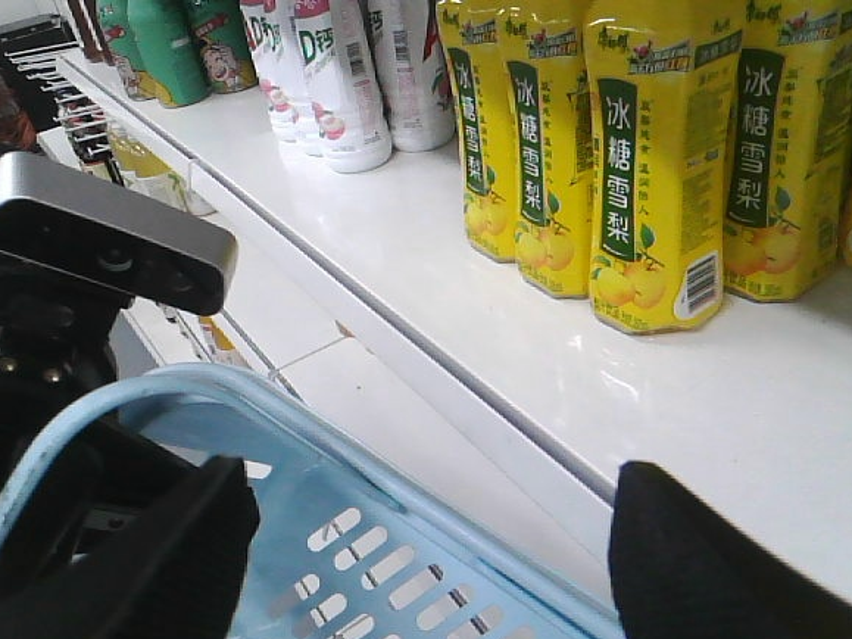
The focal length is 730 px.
1. what move, relative to the hand itself, reaches the yellow label at (662, 66)
A. 0.095 m left, 0.064 m up and 0.215 m forward B. 0.095 m right, 0.064 m up and 0.215 m forward C. 0.095 m right, 0.064 m down and 0.215 m forward D. 0.095 m left, 0.064 m down and 0.215 m forward
B
